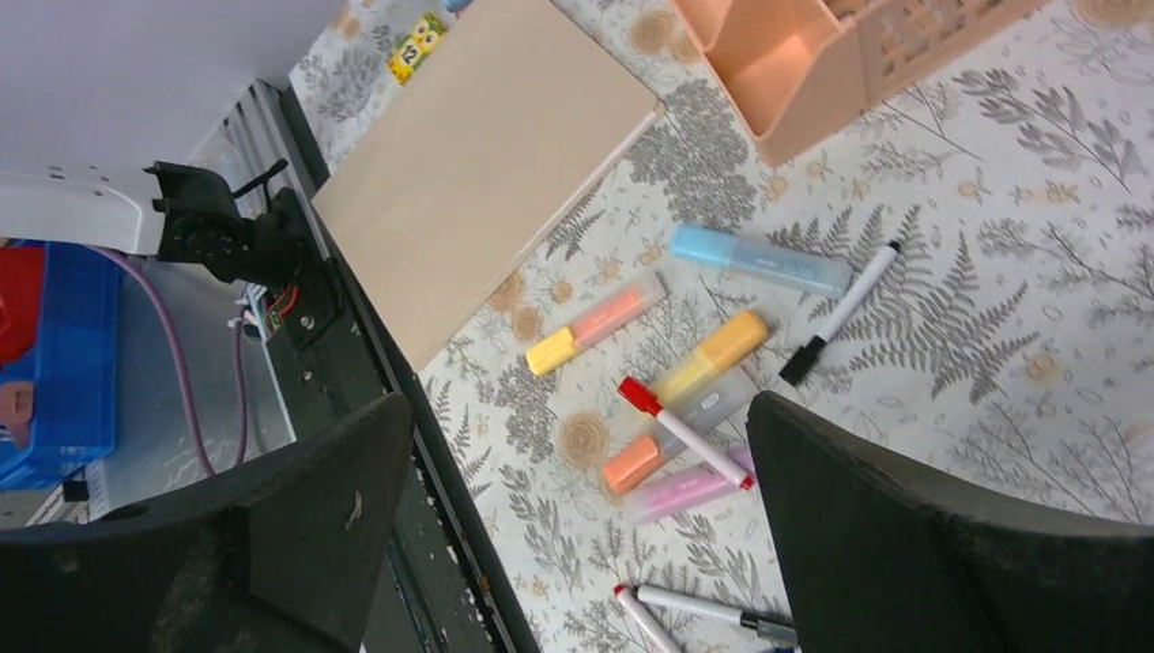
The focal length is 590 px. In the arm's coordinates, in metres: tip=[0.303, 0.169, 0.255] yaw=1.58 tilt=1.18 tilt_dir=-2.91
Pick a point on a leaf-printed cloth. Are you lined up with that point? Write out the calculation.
Leaf-printed cloth: at (983, 370)
Where the gripper would land if lowered vertically: (780, 450)
Gap right in the picture ≈ 0.111 m
Gap up in the picture ≈ 0.040 m
Picture right, in the arm's axes = (cos(yaw), sin(yaw)) = (cos(1.58), sin(1.58)) = (-0.009, 1.000)
Picture up, in the arm's axes = (-sin(yaw), cos(yaw)) = (-1.000, -0.009)
Move = gap right × picture right + gap up × picture up = 0.111 × (-0.009, 1.000) + 0.040 × (-1.000, -0.009) = (-0.041, 0.111) m
Goal = tip + move = (0.303, 0.169) + (-0.041, 0.111) = (0.262, 0.280) m
Length of the move = √((-0.041)² + 0.111²) = 0.118 m
Lined up (within 0.02 m)? 0.118 ≥ 0.02, so no
